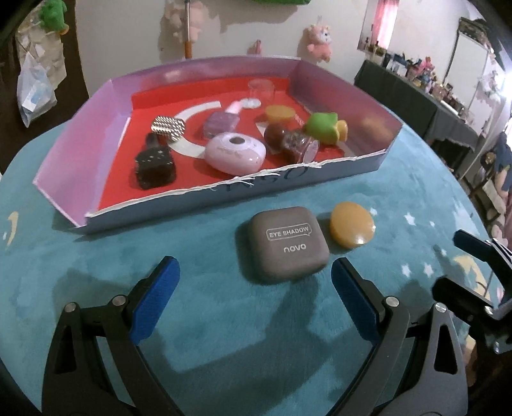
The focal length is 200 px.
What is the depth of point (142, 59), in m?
0.742
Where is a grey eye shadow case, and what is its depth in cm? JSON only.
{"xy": [283, 244], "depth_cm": 11.7}
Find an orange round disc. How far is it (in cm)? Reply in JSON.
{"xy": [352, 229], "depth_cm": 12.5}
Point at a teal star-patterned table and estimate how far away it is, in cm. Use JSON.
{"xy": [95, 256], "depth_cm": 11.3}
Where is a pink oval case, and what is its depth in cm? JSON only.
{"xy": [235, 153], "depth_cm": 15.3}
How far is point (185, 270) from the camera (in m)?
0.119
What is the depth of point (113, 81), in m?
0.190
